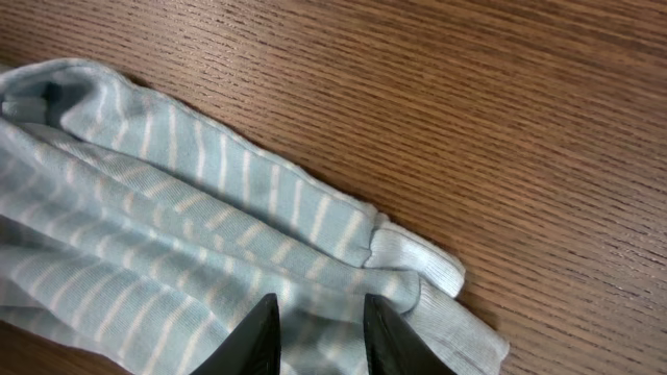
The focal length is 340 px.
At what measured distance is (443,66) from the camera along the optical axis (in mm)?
97

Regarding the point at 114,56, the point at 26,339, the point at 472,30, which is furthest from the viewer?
the point at 26,339

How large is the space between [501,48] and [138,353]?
15.4 centimetres

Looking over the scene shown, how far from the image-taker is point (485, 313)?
0.343ft

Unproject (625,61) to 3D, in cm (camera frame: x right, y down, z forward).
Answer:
(7.7, -3.3, 8.8)

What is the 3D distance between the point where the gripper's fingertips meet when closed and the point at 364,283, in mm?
14

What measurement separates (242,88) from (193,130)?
22mm

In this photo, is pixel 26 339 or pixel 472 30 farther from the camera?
pixel 26 339

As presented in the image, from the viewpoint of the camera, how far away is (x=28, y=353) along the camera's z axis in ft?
0.481

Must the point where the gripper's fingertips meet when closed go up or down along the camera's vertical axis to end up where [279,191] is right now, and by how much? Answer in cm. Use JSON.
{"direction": "up", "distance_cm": 3.3}

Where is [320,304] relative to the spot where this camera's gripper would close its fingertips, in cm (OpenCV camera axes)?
(-0.3, 0.3, 1.2)

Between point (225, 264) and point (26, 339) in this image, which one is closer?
point (225, 264)

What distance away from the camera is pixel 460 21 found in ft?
0.309

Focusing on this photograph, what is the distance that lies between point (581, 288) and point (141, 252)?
14.0cm

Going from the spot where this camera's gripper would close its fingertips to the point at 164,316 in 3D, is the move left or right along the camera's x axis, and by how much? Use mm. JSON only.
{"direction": "left", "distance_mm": 57}

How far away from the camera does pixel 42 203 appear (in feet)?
0.400

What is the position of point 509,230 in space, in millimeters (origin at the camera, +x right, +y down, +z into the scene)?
(53, 13, 100)

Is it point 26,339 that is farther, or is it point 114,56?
point 26,339

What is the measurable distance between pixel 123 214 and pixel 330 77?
0.277ft

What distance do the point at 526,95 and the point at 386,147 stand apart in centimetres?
4.1

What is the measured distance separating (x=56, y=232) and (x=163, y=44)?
7.7cm

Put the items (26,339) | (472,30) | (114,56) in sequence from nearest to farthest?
(472,30)
(114,56)
(26,339)

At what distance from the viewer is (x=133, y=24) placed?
11.4cm

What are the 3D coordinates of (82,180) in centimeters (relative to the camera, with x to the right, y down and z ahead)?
(-8.4, -0.2, 11.4)

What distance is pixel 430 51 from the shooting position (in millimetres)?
97

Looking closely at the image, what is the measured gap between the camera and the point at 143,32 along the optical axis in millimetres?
114

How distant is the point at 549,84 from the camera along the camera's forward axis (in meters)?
0.092
